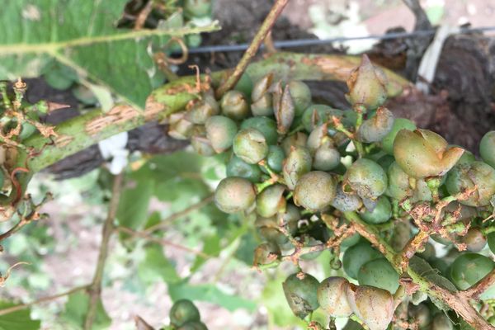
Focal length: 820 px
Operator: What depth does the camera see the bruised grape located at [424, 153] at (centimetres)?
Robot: About 23.9 cm from the camera.
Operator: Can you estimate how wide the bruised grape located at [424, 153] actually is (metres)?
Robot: It measures about 0.014 m.
